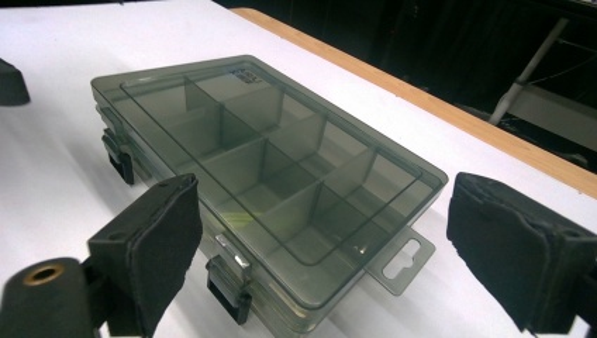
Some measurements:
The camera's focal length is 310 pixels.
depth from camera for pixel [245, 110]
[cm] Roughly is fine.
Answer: ~24 centimeters
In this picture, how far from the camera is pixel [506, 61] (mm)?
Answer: ~1667 millimeters
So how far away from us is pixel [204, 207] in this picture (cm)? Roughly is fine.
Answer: ~14 centimeters
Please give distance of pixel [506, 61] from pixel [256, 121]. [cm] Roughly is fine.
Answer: ~192 centimeters
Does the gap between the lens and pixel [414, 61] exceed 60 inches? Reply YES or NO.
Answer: YES
